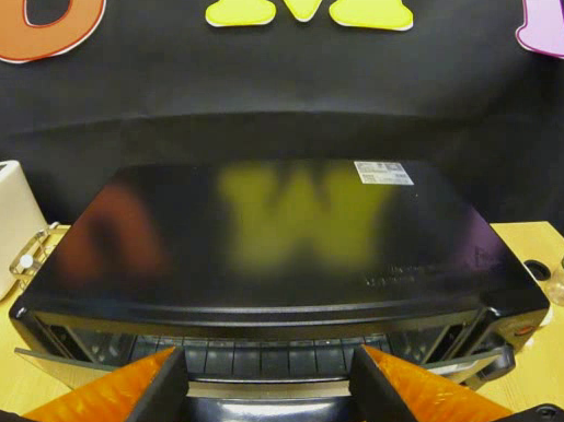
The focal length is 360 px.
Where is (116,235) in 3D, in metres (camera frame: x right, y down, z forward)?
(-0.109, 0.018, 0.212)

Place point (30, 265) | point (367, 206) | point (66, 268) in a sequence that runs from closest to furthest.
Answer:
point (66, 268)
point (367, 206)
point (30, 265)

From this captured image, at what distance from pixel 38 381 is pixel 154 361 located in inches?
11.38

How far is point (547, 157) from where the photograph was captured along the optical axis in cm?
56.6

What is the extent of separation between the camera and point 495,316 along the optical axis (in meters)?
0.152

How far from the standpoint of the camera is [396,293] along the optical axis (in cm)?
16.7

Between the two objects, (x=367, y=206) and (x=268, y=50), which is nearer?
(x=367, y=206)

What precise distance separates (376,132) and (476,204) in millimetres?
278

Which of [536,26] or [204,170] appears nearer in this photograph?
[204,170]

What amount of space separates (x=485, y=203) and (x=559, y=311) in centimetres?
32.3

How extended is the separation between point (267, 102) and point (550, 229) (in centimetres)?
57.7

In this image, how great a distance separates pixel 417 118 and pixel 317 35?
0.732ft

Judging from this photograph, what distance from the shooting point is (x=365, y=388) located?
0.400 feet

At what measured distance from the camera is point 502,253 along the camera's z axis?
0.193m

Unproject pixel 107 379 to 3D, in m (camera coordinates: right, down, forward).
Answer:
(-0.065, 0.071, 0.104)

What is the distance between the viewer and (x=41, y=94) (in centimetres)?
47.4

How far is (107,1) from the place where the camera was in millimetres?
418

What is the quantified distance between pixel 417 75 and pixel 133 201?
48.2 centimetres

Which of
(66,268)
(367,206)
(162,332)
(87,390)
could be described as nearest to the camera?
(87,390)

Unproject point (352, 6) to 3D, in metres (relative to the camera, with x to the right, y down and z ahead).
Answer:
(0.111, -0.365, 0.453)

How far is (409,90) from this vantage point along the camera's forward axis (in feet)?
1.679

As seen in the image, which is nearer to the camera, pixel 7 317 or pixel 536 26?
pixel 7 317

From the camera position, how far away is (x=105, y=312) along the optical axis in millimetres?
152
